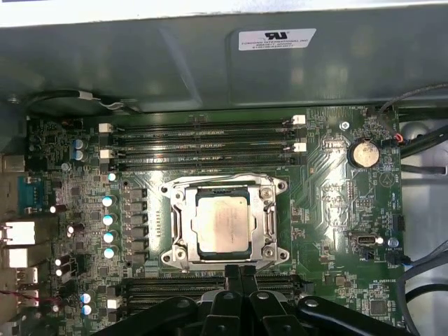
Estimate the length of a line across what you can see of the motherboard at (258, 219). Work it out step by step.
True size ≈ 27.8 cm
Opposite edges: (58, 225), (401, 215)
Size in the image = √((401 - 58)² + (225 - 215)²) = 343 px
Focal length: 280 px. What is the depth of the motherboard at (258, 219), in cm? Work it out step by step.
Depth = focal length · true size / size in the image = 280 · 27.8 / 343 = 22.7 cm
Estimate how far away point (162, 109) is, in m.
0.224
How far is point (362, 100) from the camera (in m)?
0.214
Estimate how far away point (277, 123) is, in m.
0.220
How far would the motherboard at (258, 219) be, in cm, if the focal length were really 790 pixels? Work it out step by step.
Depth = focal length · true size / size in the image = 790 · 27.8 / 343 = 64.0 cm
